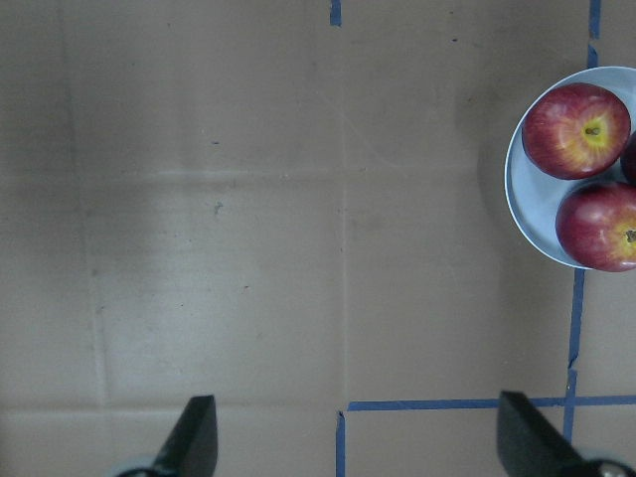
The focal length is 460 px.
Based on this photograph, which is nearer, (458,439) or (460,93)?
(460,93)

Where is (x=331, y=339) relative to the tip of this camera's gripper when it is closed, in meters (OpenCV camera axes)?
(0.000, 0.042, 0.304)

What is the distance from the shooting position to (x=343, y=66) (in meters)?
0.422

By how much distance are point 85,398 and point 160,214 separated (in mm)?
211

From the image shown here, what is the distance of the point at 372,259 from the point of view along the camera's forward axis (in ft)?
1.479

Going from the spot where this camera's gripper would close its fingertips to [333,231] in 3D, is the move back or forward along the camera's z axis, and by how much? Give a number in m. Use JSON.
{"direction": "forward", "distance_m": 0.286}

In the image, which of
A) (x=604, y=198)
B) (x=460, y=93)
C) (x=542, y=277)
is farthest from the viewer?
(x=542, y=277)

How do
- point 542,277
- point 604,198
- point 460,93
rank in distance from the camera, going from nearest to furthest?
point 604,198 < point 460,93 < point 542,277

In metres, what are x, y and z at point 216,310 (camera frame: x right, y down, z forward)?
(-0.103, 0.070, 0.459)

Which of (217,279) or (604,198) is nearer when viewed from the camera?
(604,198)

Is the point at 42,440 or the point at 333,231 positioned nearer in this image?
the point at 333,231

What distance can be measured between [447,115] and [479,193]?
0.260 feet

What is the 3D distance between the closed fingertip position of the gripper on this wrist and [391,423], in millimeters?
351

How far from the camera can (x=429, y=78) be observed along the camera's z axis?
0.423 metres

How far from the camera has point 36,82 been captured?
0.425 metres

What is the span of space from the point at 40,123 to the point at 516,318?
0.496 metres

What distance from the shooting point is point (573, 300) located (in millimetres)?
457

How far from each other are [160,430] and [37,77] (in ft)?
1.204

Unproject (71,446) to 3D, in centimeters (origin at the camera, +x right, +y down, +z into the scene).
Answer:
(-26.1, 21.8, 48.3)

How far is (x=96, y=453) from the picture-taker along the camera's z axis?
0.484 meters

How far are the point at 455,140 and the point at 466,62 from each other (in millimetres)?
71

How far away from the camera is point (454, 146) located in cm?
43.3

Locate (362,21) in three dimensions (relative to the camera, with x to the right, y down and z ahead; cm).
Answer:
(3.9, -19.7, 41.5)

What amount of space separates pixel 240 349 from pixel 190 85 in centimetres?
25.9

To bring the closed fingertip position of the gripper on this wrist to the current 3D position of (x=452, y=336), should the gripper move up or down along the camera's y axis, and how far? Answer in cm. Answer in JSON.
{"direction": "down", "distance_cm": 3.9}

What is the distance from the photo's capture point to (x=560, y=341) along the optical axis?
0.464 metres

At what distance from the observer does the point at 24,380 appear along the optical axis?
47.2cm
